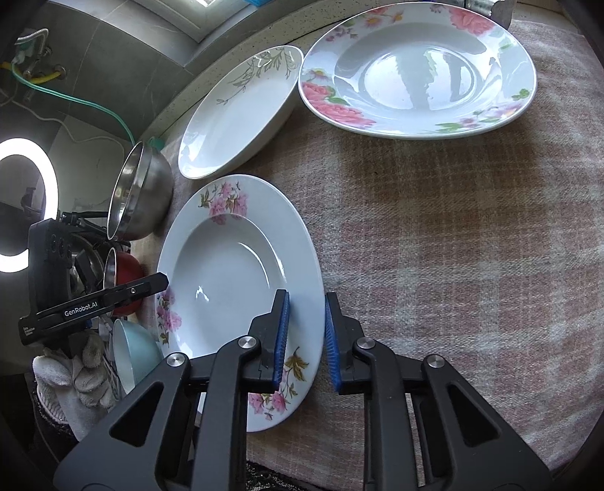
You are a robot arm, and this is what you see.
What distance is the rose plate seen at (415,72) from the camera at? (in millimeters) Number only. 133
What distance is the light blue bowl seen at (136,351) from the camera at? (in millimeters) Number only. 186
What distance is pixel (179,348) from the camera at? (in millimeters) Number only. 183
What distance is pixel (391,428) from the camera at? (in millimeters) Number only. 40
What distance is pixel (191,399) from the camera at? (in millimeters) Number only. 60
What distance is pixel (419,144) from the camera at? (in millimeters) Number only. 125
